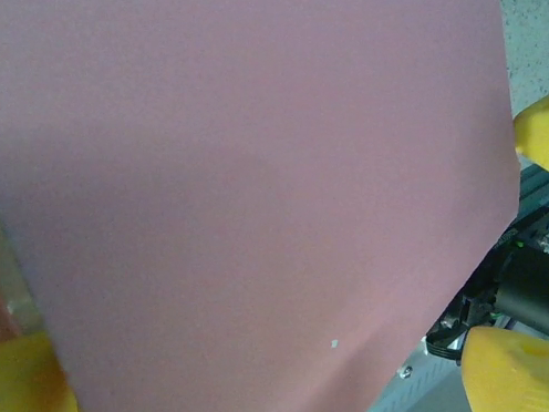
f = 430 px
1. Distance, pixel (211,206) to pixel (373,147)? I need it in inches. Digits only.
2.1
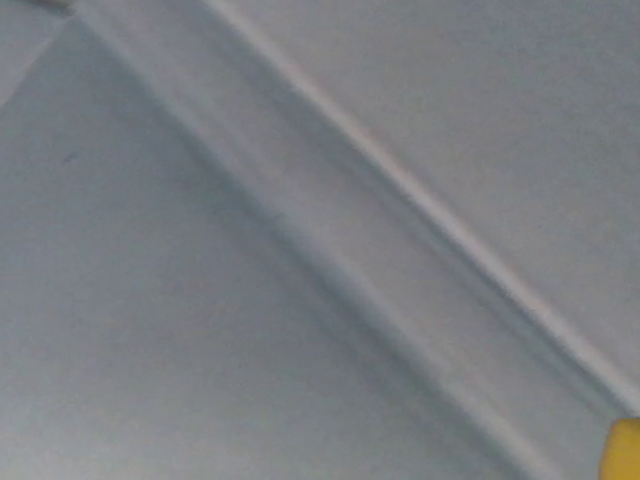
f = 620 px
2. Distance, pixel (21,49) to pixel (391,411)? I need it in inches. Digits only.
5.8
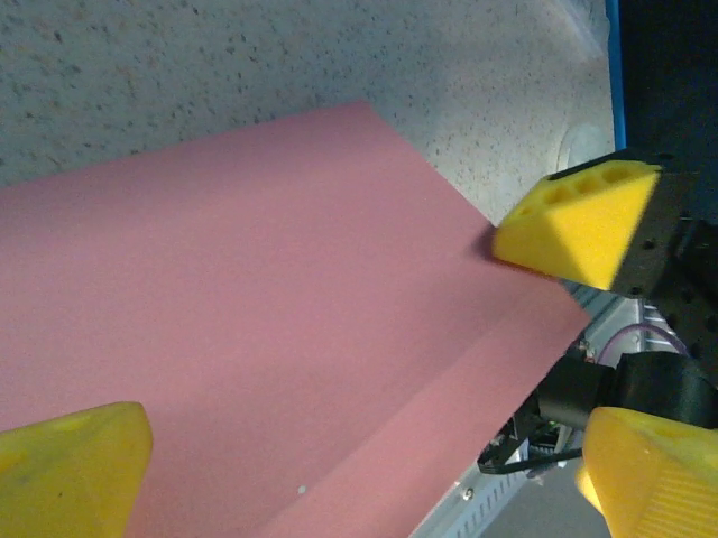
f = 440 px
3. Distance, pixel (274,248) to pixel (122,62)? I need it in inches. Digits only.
4.2
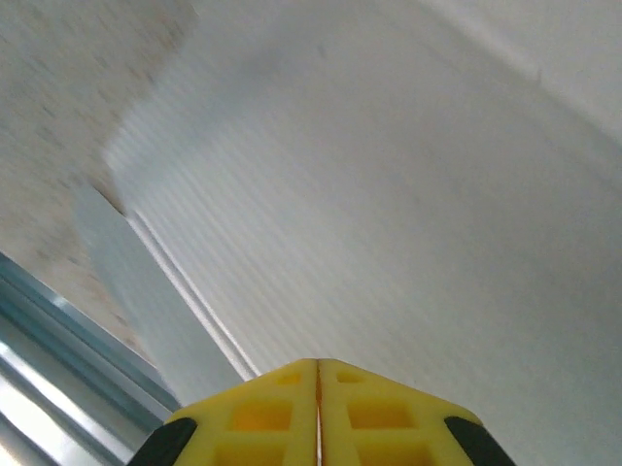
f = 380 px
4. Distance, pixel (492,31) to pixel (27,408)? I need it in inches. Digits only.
10.5
